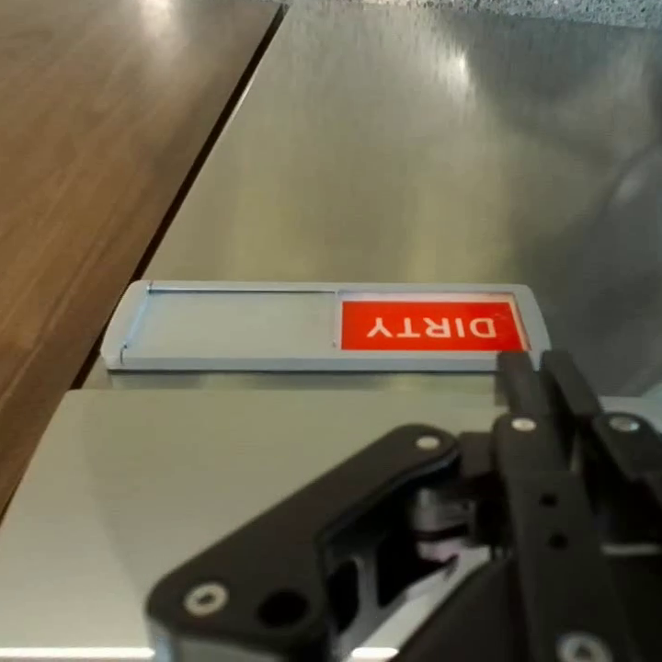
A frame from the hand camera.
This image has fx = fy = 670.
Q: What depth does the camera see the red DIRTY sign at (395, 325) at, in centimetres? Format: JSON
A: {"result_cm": 28.5}
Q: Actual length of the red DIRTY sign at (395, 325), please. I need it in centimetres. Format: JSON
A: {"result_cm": 7.7}
